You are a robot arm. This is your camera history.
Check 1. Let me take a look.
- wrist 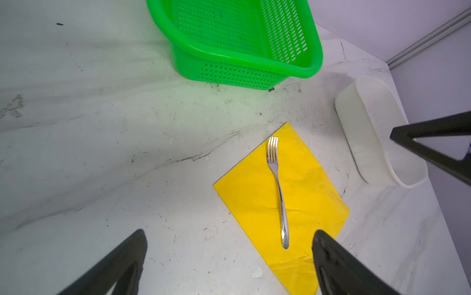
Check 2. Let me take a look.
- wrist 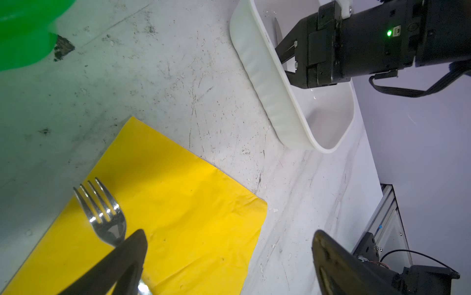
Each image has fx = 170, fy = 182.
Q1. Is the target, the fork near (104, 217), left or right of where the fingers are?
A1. left

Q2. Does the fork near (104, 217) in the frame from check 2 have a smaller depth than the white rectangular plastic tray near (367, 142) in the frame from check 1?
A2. yes

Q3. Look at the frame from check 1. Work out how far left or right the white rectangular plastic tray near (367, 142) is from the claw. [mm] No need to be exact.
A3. 289 mm right

